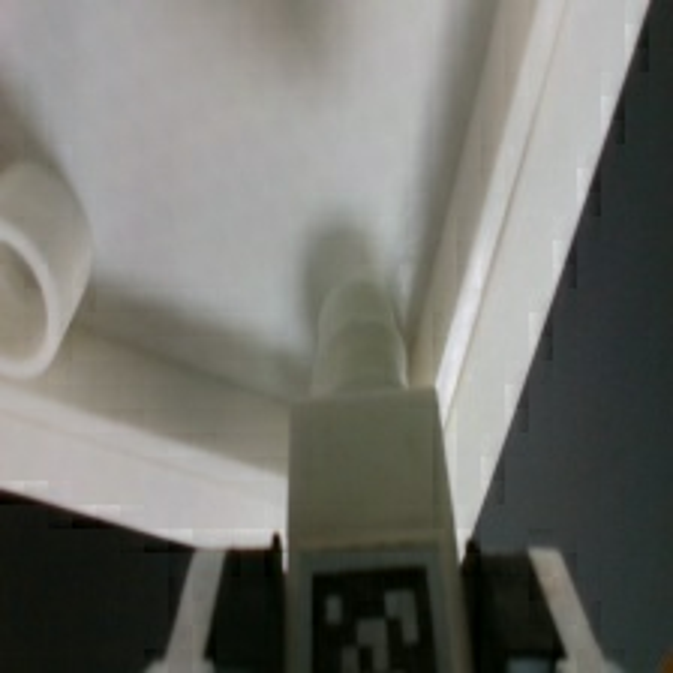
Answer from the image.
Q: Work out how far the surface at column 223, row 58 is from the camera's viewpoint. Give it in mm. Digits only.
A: 147
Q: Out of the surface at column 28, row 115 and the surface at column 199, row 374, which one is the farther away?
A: surface at column 199, row 374
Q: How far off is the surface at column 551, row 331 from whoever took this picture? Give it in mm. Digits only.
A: 183
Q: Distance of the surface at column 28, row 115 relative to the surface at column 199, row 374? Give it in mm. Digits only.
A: 71
